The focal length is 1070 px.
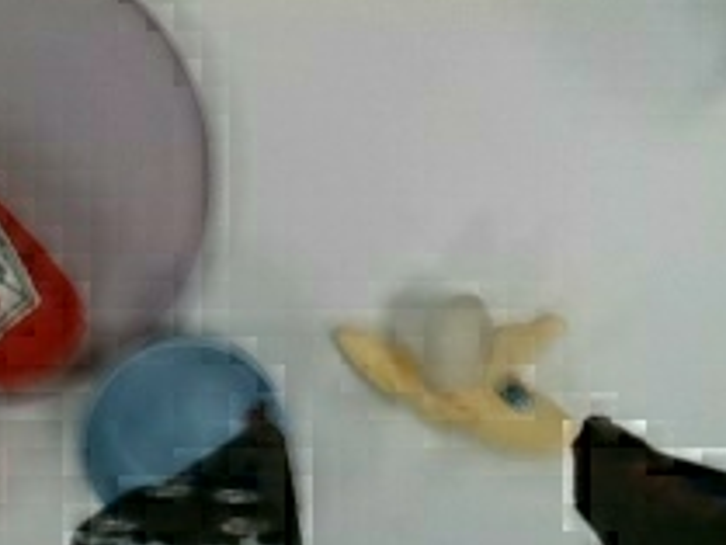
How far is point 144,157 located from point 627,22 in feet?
0.913

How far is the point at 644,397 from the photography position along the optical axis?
24.32 inches

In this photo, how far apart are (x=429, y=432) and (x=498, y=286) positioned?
0.090 meters

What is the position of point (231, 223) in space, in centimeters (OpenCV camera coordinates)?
(-7.3, -2.7, 59.2)

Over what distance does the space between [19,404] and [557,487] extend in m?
0.300

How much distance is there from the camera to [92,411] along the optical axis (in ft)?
1.844

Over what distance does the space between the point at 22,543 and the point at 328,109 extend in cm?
29.3

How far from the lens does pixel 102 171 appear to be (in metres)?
0.577

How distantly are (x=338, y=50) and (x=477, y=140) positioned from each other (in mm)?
93

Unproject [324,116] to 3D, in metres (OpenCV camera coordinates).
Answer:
(-0.021, -0.088, 0.602)

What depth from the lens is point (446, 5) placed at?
606 millimetres

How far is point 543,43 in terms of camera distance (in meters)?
0.612

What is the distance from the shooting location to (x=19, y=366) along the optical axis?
51.9 centimetres

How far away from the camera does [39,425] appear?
571mm

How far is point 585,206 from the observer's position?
615 millimetres

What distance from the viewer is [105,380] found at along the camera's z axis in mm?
565

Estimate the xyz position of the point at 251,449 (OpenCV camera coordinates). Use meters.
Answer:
(-0.015, 0.024, 0.146)

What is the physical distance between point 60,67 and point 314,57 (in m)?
0.142
